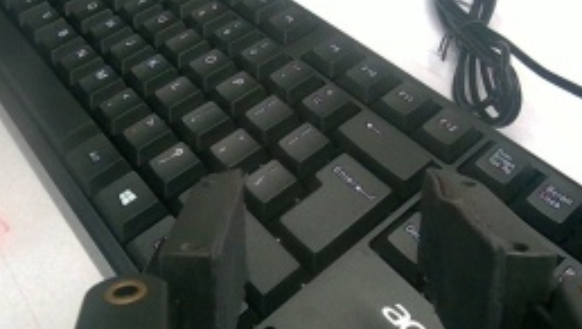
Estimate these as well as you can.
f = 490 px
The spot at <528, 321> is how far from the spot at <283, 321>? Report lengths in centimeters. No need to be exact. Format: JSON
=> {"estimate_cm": 7}
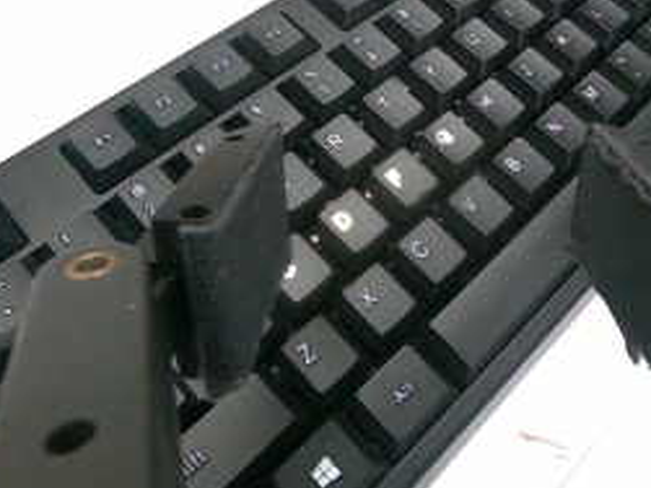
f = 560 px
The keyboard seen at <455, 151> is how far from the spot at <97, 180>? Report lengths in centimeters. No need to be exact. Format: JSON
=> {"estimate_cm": 9}
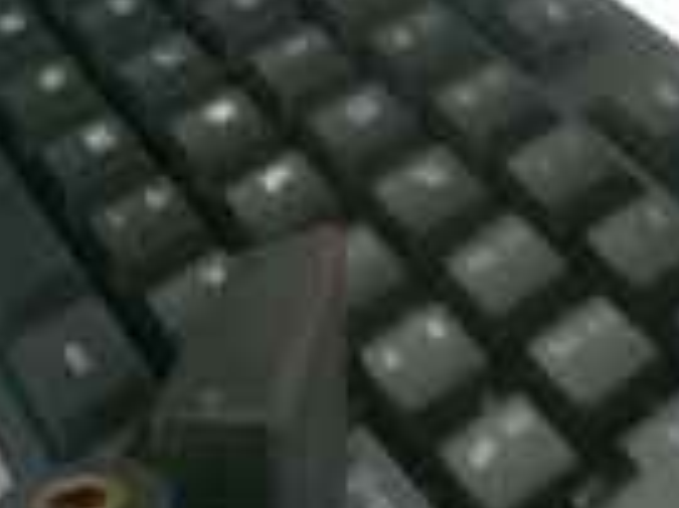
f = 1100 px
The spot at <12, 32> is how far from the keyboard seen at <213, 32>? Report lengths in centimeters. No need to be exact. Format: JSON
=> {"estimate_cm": 4}
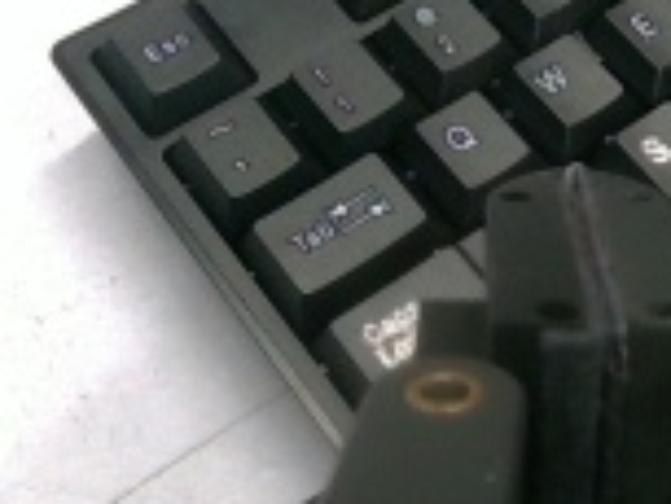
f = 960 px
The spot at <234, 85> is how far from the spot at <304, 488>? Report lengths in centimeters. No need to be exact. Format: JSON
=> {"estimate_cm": 6}
